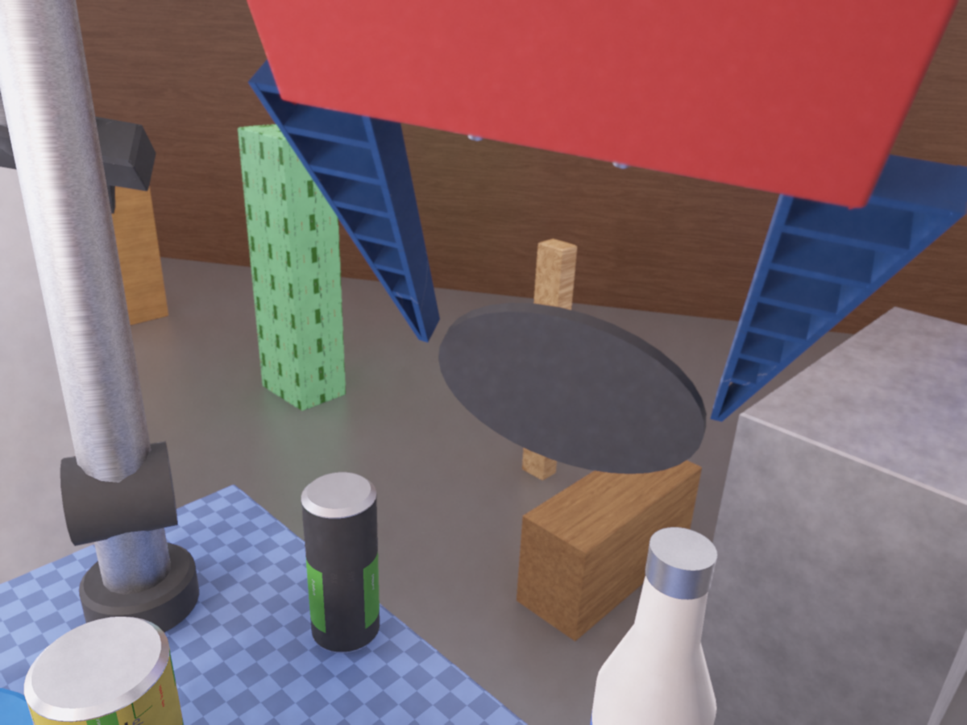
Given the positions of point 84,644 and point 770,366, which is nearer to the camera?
point 770,366

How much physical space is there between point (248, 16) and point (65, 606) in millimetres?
3473

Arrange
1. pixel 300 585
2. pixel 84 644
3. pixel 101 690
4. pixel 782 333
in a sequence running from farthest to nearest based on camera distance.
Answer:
pixel 300 585 > pixel 84 644 > pixel 101 690 > pixel 782 333

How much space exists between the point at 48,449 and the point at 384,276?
2.697ft

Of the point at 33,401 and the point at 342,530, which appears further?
the point at 33,401

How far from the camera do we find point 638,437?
0.286 metres

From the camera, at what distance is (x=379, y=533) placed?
6.815ft

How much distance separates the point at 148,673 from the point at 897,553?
3.576 ft

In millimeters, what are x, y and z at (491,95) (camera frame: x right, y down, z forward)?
(2, -55, 158)

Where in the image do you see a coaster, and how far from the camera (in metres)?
[573, 388], 0.276 metres

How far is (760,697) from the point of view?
4.610 ft

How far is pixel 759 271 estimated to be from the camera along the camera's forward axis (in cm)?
18.9

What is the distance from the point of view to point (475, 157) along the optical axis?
3.546m

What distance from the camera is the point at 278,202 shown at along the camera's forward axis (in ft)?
7.819

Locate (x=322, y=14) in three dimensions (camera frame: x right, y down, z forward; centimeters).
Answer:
(-3.3, -7.2, 15.7)

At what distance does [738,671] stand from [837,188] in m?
1.474

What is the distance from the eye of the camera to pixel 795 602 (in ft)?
4.246

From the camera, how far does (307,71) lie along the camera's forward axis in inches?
6.74
